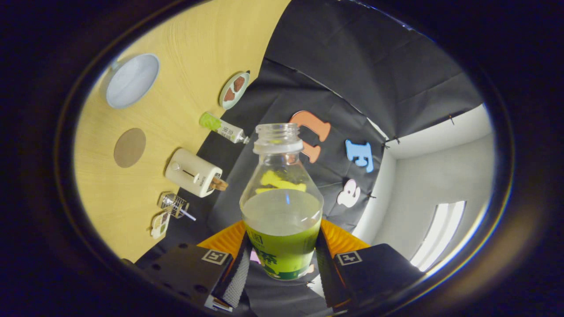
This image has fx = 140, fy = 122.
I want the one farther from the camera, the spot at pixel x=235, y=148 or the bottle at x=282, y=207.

the spot at pixel x=235, y=148

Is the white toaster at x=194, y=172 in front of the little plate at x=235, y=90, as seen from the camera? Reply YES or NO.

YES

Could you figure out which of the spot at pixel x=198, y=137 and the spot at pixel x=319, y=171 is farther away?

the spot at pixel x=319, y=171

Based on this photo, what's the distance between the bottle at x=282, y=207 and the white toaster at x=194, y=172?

roughly 0.448 m

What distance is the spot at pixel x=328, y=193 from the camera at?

roughly 0.919 m

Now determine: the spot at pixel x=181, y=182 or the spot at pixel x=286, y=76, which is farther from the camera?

the spot at pixel x=286, y=76

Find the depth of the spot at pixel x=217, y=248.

roughly 0.077 m

